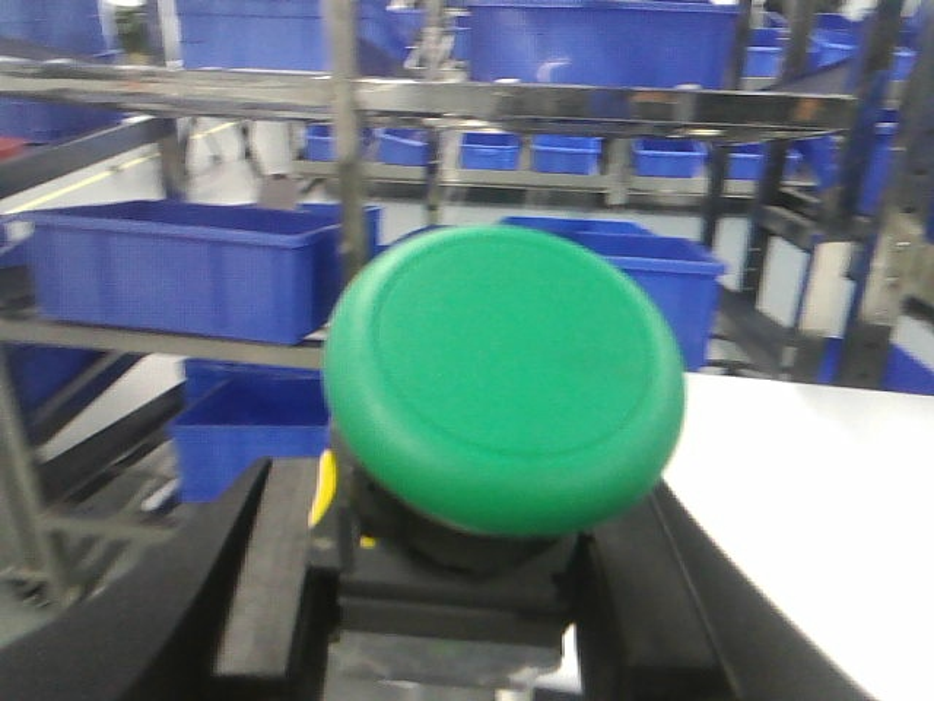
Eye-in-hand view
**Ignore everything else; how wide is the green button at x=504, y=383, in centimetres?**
My estimate is 4.0 centimetres.

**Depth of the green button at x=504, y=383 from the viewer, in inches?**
Roughly 2.9 inches from the viewpoint.

